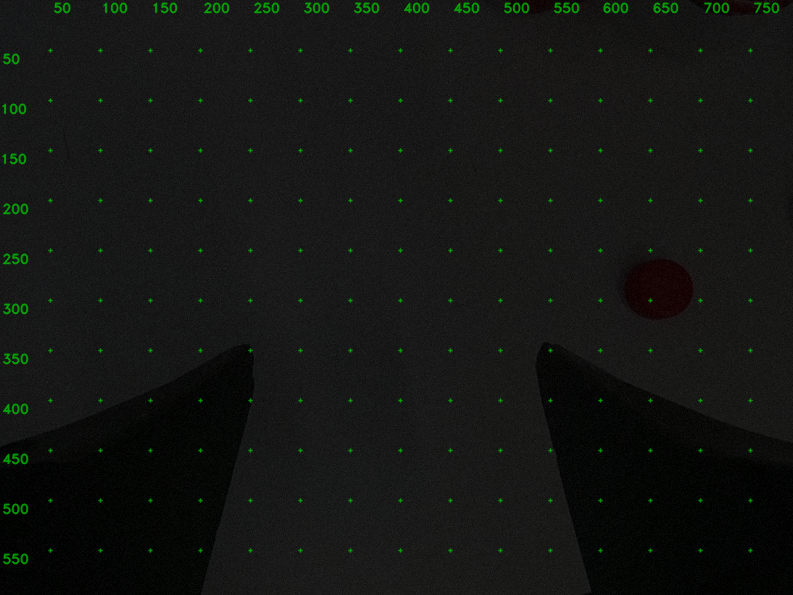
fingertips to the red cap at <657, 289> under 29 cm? yes
